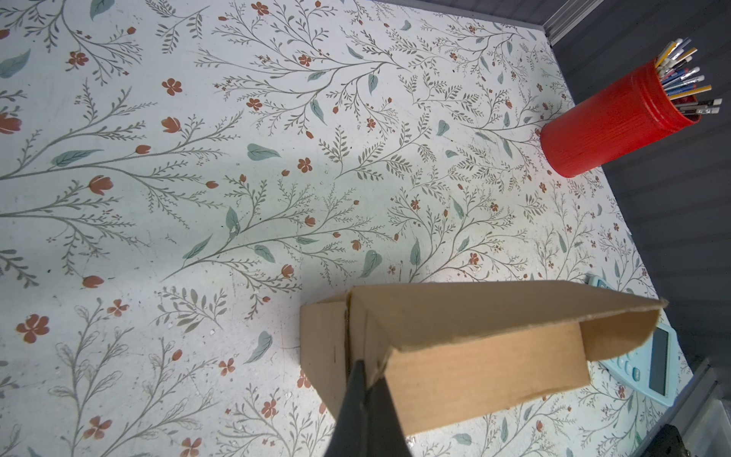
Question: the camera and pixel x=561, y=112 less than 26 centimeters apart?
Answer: no

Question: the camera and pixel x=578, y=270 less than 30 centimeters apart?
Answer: no

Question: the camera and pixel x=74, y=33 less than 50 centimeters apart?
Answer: yes

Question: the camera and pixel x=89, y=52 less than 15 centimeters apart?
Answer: no

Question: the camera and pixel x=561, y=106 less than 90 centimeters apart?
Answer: yes

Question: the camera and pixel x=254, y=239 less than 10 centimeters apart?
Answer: no

